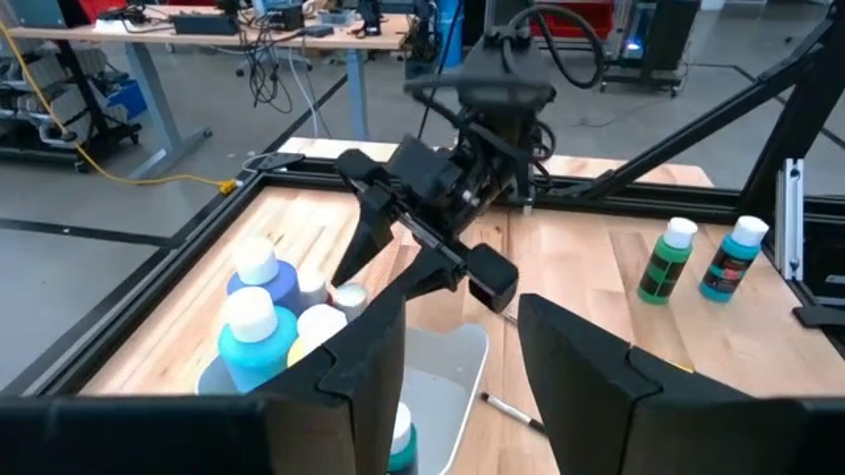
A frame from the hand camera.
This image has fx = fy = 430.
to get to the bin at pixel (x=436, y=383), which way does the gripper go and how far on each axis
0.1 inches left, then 8.0 inches down, then 9.0 inches forward

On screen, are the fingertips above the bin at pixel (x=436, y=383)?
yes

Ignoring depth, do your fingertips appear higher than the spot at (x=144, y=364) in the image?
yes

